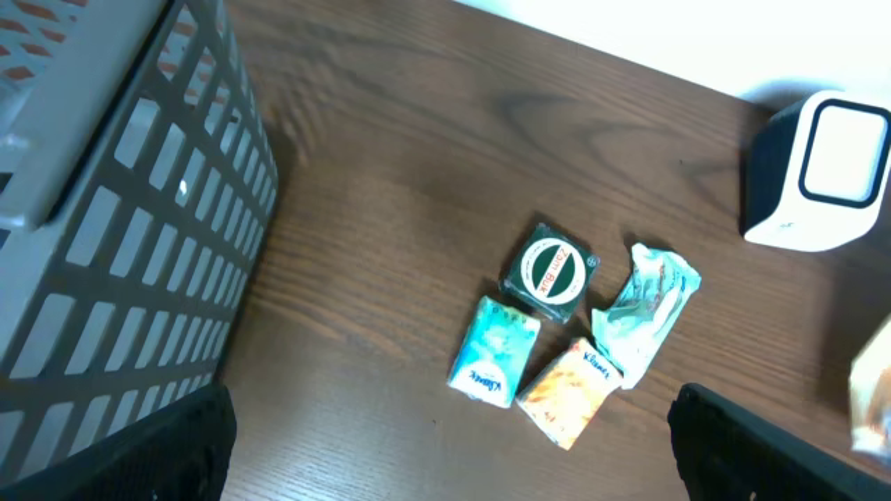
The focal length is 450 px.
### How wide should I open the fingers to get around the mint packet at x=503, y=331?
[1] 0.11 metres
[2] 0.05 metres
2

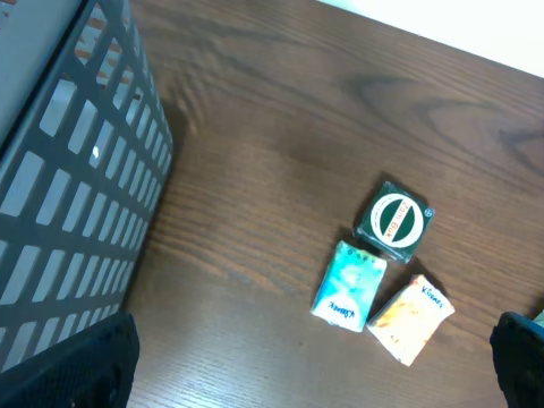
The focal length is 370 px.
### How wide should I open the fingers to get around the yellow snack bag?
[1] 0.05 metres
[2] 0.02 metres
1

